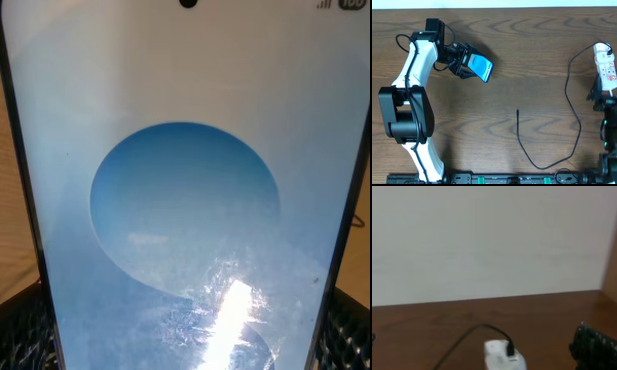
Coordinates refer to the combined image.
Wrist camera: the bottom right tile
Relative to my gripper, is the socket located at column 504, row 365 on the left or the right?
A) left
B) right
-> B
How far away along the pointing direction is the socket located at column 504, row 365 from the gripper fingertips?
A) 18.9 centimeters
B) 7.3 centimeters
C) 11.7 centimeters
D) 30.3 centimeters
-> A
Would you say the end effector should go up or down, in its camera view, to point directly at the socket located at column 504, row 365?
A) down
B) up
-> A
